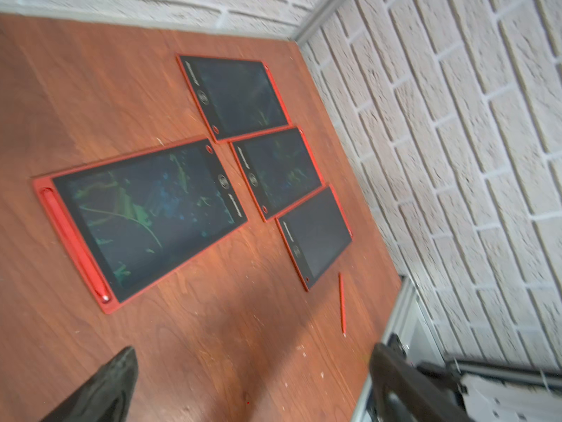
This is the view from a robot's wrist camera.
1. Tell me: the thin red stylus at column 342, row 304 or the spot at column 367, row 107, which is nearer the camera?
the thin red stylus at column 342, row 304
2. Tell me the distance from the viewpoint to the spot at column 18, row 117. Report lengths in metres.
0.209 metres
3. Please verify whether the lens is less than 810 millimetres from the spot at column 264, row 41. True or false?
true
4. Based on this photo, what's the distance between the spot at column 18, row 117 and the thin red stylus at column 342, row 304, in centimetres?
54.4 centimetres
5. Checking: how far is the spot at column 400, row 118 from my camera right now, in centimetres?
60.6 centimetres
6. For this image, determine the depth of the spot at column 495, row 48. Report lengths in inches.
19.0 inches
